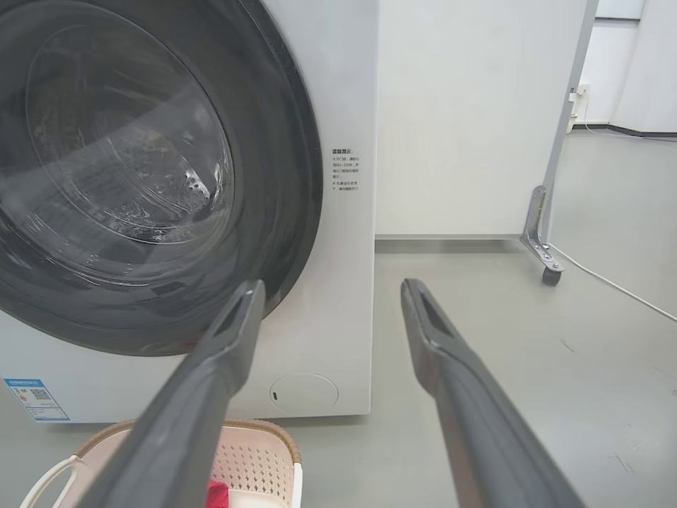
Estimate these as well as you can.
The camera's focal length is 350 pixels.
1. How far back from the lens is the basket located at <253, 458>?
477 millimetres
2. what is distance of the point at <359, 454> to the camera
567 millimetres
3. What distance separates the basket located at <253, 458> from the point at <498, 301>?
728 millimetres
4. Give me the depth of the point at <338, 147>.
395 millimetres
